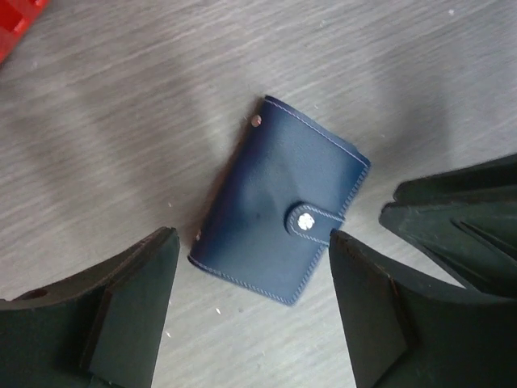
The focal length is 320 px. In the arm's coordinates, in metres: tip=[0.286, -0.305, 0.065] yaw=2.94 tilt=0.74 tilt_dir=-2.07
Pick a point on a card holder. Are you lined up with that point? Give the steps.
Card holder: pixel (292, 183)
Spot straight below the gripper: (238, 219)
Gap right in the picture ≈ 0.031 m
Gap up in the picture ≈ 0.019 m
Picture right, in the arm's axes = (cos(yaw), sin(yaw)) = (cos(2.94), sin(2.94)) = (-0.980, 0.200)
Picture up, in the arm's axes = (-sin(yaw), cos(yaw)) = (-0.200, -0.980)
Move = gap right × picture right + gap up × picture up = 0.031 × (-0.980, 0.200) + 0.019 × (-0.200, -0.980) = (-0.034, -0.012) m
Goal = tip + move = (0.286, -0.305) + (-0.034, -0.012) = (0.252, -0.317) m
Distance to move = √((-0.034)² + (-0.012)²) = 0.036 m
Lined up (within 0.02 m)? 0.036 ≥ 0.02, so no
